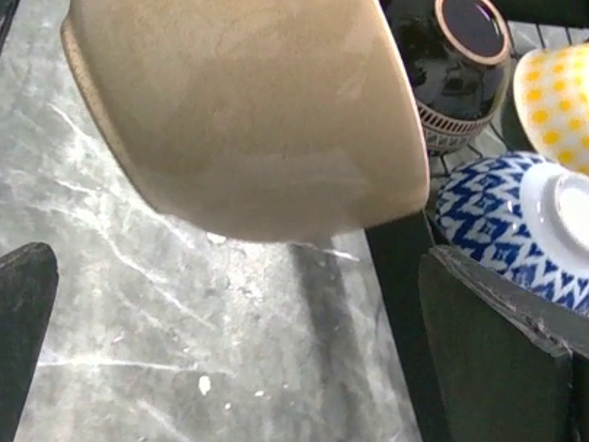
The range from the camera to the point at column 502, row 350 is 103 mm.
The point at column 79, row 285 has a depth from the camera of 293 mm.
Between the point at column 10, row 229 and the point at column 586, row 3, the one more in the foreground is the point at column 10, row 229.
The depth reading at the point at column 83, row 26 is 131 mm.
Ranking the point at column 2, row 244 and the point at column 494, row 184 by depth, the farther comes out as the point at column 494, row 184.
